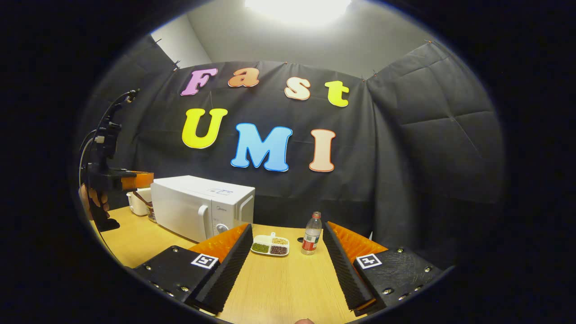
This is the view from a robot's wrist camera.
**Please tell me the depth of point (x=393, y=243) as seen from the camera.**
I'd say 49.7cm.

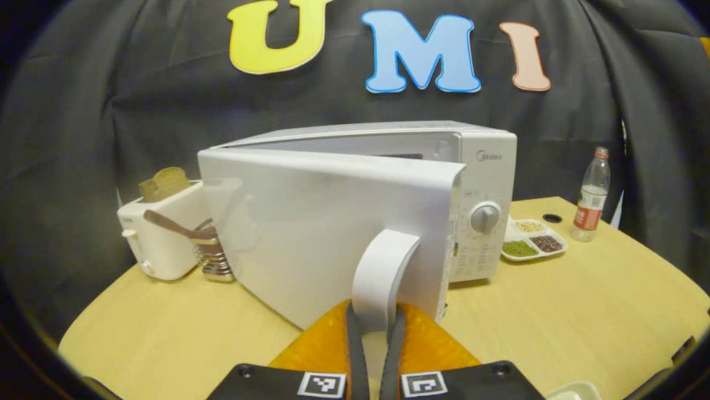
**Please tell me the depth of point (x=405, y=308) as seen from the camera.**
I'd say 12.8cm.

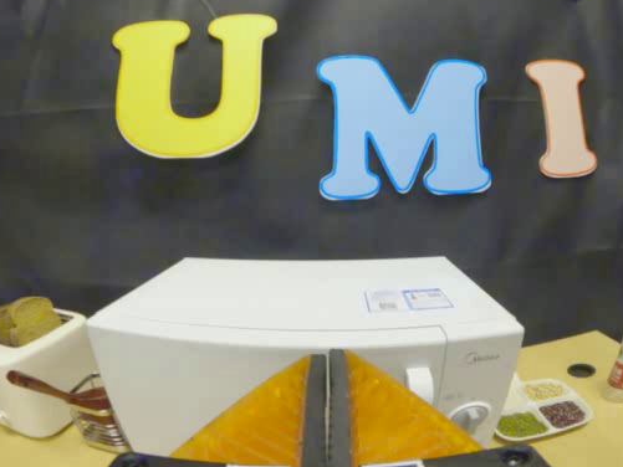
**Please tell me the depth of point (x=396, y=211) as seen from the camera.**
I'd say 79.7cm.

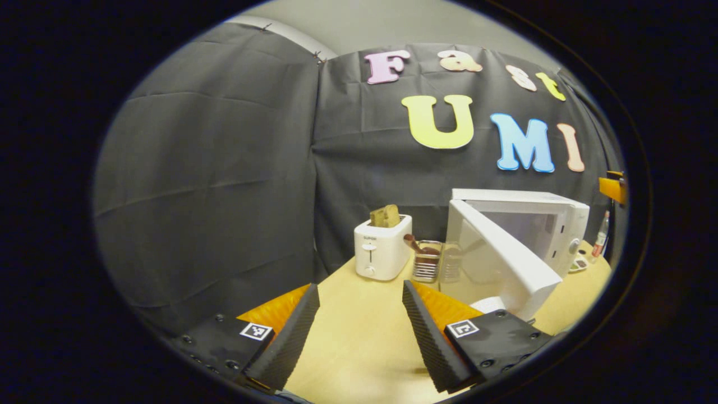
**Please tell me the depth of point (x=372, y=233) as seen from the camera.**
I'd say 49.3cm.

